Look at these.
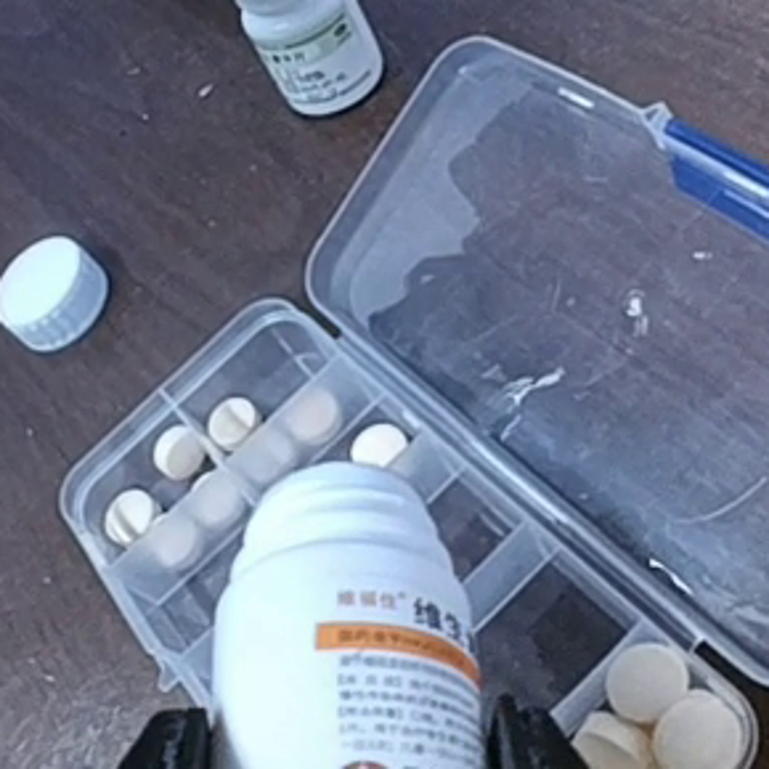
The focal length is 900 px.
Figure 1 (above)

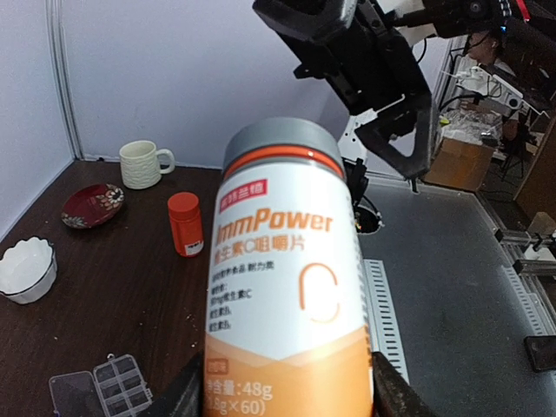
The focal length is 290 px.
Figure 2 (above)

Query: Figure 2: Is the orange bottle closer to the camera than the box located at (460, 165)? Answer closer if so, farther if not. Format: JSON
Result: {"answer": "closer"}
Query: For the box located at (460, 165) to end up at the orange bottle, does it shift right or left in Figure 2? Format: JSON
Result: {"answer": "left"}
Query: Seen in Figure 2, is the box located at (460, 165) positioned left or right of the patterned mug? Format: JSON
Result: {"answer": "right"}
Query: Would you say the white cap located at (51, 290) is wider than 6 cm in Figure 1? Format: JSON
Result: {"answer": false}
